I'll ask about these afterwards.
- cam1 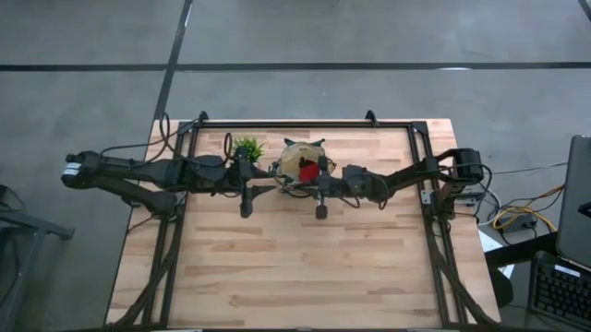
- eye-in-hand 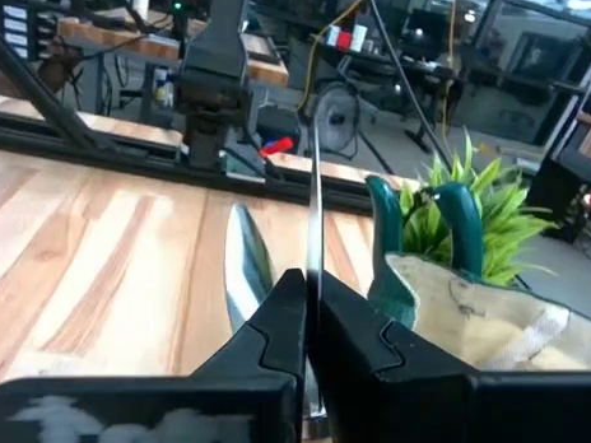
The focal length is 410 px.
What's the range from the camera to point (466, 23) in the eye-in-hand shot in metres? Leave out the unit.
4.28

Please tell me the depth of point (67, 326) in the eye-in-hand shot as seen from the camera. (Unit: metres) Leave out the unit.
0.28

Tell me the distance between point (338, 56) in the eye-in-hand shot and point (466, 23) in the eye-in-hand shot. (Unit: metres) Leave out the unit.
1.73

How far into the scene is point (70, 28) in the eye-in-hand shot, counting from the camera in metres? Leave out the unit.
1.28

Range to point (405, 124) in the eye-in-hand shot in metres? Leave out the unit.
4.66

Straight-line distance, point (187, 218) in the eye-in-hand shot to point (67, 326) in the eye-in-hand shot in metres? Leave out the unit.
0.18

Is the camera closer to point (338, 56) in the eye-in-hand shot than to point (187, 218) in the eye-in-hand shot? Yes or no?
no

